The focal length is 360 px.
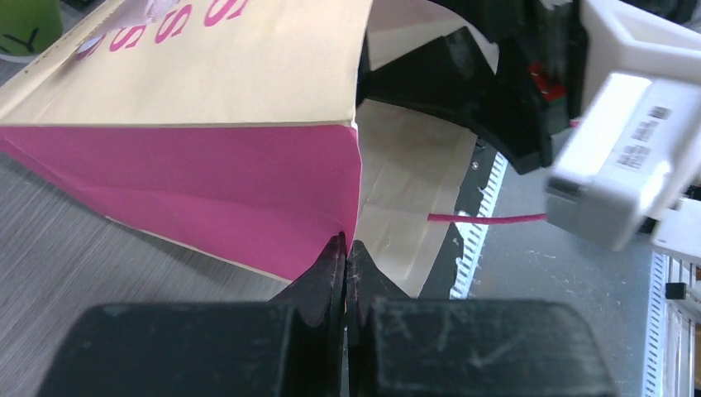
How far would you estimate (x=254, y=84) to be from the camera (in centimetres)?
12.3

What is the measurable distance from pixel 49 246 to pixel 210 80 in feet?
0.815

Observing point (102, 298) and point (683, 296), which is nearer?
point (102, 298)

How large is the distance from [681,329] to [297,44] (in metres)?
0.788

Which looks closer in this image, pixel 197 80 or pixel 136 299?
pixel 197 80

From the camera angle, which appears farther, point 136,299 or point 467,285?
point 467,285

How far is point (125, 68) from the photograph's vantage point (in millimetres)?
171

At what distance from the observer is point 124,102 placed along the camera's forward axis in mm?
159

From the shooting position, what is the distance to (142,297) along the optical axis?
297 mm

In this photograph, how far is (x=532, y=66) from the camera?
0.142 meters

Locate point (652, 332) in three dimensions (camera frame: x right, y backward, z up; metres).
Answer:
(0.478, -0.558, -0.207)

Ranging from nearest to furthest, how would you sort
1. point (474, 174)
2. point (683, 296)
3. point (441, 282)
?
point (441, 282)
point (474, 174)
point (683, 296)

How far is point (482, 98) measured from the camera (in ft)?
0.639

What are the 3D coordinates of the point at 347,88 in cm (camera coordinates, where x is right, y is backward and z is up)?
(-0.1, -10.8, 3.4)

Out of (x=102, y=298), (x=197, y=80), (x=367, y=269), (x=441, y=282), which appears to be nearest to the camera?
(x=367, y=269)

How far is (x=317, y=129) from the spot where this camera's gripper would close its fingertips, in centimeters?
5.8

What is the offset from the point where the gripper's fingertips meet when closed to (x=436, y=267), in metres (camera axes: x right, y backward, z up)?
(0.103, -0.271, -0.061)

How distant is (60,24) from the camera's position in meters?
0.288

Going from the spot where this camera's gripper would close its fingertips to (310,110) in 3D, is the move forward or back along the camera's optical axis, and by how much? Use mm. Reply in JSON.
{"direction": "back", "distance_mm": 41}

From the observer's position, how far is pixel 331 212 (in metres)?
0.135

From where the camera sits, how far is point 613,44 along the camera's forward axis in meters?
0.102

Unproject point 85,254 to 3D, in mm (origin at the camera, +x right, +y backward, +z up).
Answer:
(-215, -287, -43)

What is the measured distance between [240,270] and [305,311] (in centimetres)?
27.9

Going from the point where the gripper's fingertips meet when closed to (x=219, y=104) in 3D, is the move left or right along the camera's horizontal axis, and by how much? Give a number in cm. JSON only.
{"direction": "left", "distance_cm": 4.4}

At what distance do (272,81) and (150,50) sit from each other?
0.088 metres

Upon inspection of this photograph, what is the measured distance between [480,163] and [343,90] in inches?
16.66

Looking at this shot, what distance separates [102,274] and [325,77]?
281mm
